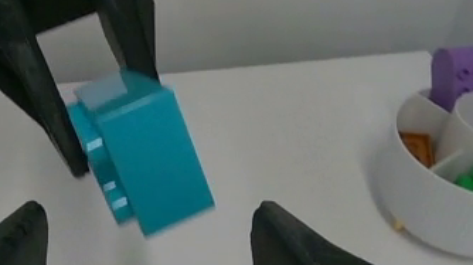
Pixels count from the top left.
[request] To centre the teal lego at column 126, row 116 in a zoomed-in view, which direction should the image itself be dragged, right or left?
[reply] right
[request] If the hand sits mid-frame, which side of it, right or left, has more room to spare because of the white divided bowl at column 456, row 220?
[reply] left
